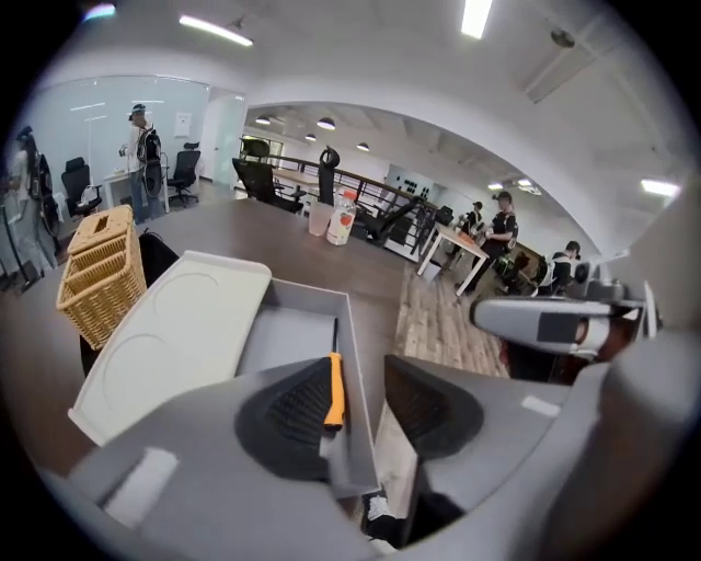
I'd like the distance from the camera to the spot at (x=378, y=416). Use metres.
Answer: 0.17 metres
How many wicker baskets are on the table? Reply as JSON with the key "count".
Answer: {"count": 1}
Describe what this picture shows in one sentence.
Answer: A wide-angle view from a gripper over a dark table with an open grey box, a light-coloured lid, a wicker basket and a bottle, in a bright office where several people are standing or working.
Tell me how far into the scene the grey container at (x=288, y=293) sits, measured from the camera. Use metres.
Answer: 0.23 metres
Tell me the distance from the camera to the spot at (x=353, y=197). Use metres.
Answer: 0.46 metres
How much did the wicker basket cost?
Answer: Can't tell from the photo.
